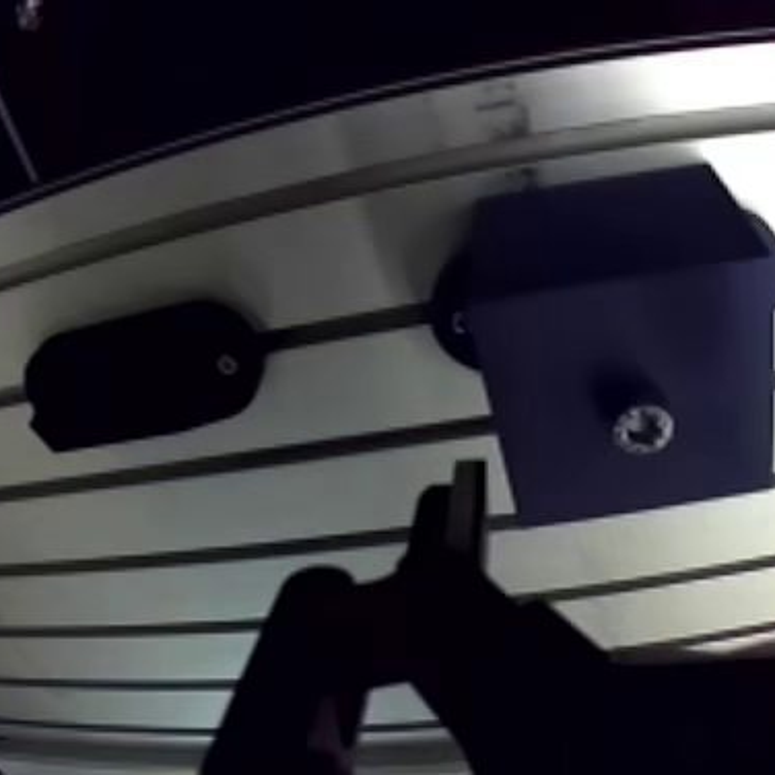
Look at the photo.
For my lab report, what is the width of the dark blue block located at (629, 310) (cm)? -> 7.6 centimeters
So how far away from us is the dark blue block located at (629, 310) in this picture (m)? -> 0.186 meters
